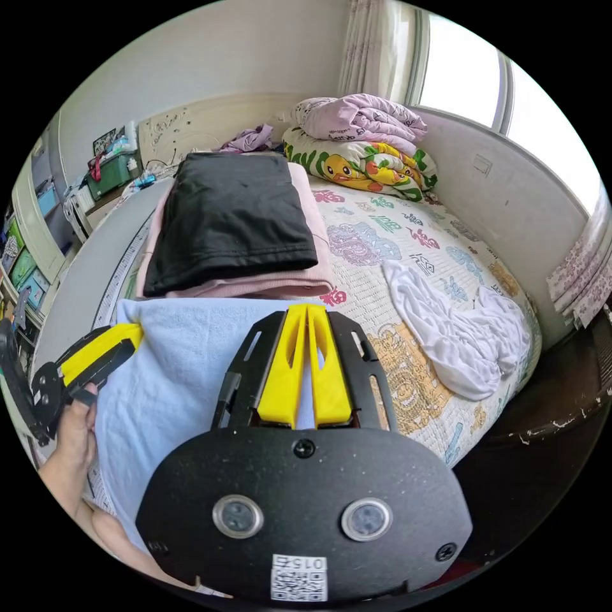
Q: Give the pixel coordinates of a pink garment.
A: (306, 271)
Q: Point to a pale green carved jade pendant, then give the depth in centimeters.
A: I don't see the pale green carved jade pendant anywhere in the frame.
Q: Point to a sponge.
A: I can't tell, because I don't see any sponge.
